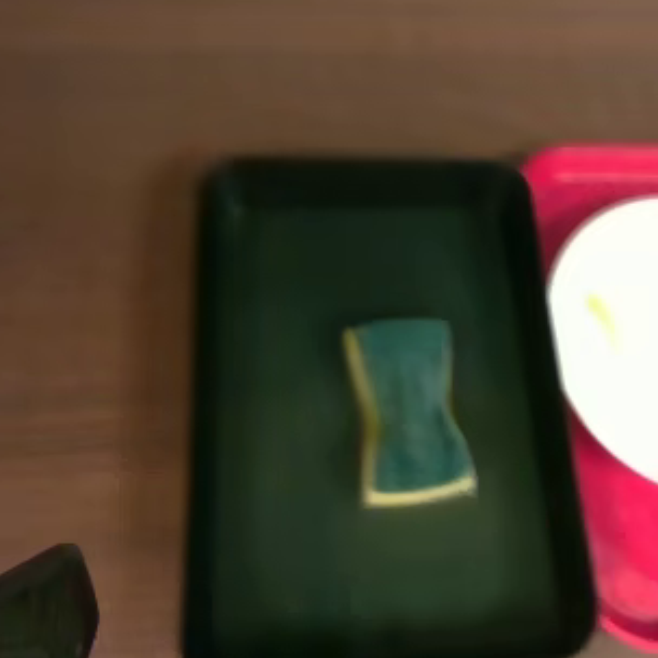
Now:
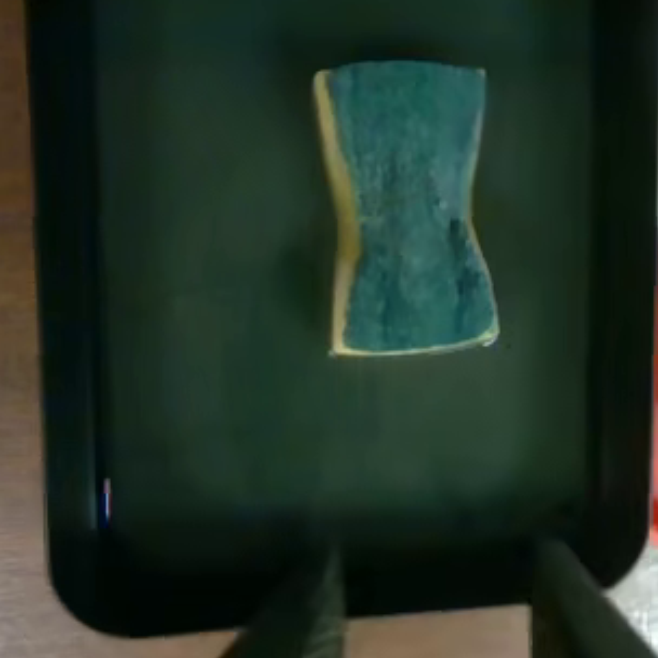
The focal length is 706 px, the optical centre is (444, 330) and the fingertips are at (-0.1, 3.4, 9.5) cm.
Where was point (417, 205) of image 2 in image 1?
[412, 400]
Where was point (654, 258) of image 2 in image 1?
[568, 418]
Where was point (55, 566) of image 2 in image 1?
[187, 652]
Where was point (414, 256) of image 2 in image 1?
[413, 430]
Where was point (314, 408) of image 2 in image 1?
[354, 542]
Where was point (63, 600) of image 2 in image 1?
out of view
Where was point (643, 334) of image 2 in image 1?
[563, 458]
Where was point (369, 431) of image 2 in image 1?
[393, 557]
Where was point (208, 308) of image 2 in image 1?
[282, 481]
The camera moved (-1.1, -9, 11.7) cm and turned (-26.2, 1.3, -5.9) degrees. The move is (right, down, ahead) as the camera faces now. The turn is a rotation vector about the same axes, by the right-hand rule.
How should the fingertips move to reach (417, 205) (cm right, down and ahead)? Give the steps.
Same point in image 1: (412, 400)
Lens distortion: small
Corrected for the turn = (412, 400) rotated by (26.2, -1.3, 5.9) degrees = (403, 61)
Shift in y = 61 − 205 = -144 px
Pixels from centre = 61 − 330 = -269 px
Depth = (focal length × move down − pixels from centre × move ahead) ÷ shift = (706 × (-9) − (-269) × 11.7) ÷ (-144) = (-6354 − (-3147.3)) ÷ (-144) = -3206.7 ÷ (-144) = 22.3 cm
Right of the camera = (x − centre x) × depth ÷ focal length = (417 − 444) × 22.3 ÷ 706 = -0.9 cm
Down from the camera = (y − centre y) × depth ÷ focal length = (205 − 330) × 22.3 ÷ 706 = -3.9 cm
Offset = (right, down, depth) − fingertips = (-0.9, -3.9, 22.3) − (-0.1, 3.4, 9.5) = (-0.8, -7.3, 12.8) cm
Between the fingers? no
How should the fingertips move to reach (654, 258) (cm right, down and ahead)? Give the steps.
Same point in image 1: (568, 418)
Lens distortion: small
Corrected for the turn = (568, 418) rotated by (26.2, -1.3, 5.9) degrees = (564, 99)
Shift in y = 99 − 258 = -159 px
Pixels from centre = 99 − 330 = -231 px
Depth = (focal length × move down − pixels from centre × move ahead) ÷ shift = (706 × (-9) − (-231) × 11.7) ÷ (-159) = (-6354 − (-2702.7)) ÷ (-159) = -3651.3 ÷ (-159) = 23.0 cm
Right of the camera = (x − centre x) × depth ÷ focal length = (654 − 444) × 23.0 ÷ 706 = 6.8 cm
Down from the camera = (y − centre y) × depth ÷ focal length = (258 − 330) × 23.0 ÷ 706 = -2.3 cm
Offset = (right, down, depth) − fingertips = (6.8, -2.3, 23.0) − (-0.1, 3.4, 9.5) = (6.9, -5.7, 13.5) cm
Between the fingers? no
